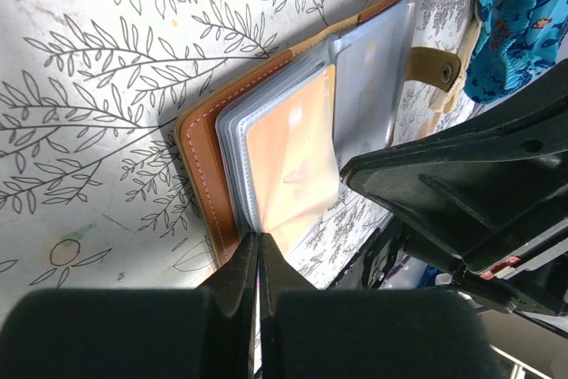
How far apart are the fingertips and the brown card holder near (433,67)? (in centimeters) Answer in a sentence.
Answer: The gap from the gripper tips to the brown card holder near (433,67) is around 15.7 cm.
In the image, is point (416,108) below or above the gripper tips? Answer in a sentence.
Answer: In the image, point (416,108) is above the gripper tips.
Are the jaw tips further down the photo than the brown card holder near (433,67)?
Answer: Yes.
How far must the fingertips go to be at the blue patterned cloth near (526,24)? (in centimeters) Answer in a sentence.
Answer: Measured from the fingertips, the blue patterned cloth near (526,24) is 36.9 cm away.
